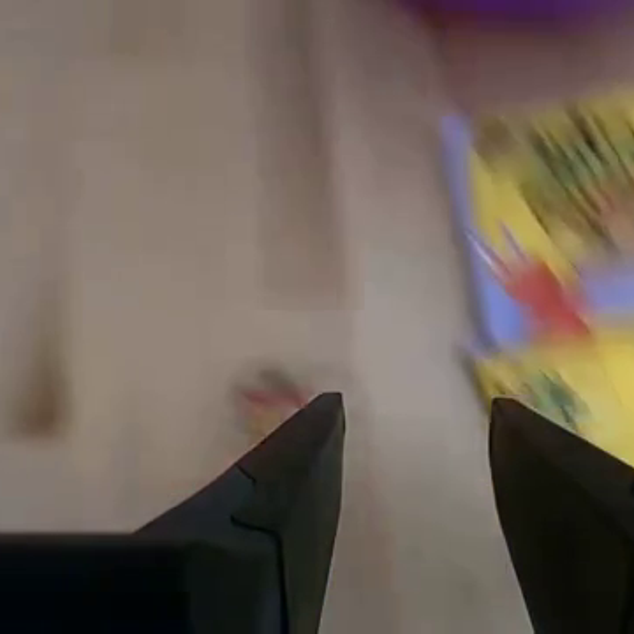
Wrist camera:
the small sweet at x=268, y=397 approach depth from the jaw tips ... 0.056 meters
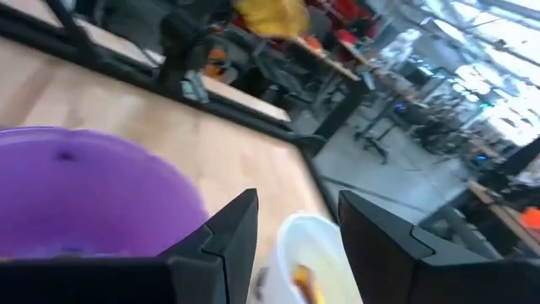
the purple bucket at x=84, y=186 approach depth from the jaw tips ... 0.121 meters
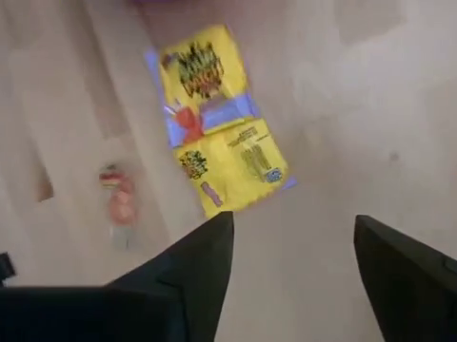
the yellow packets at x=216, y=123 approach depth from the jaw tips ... 0.148 meters
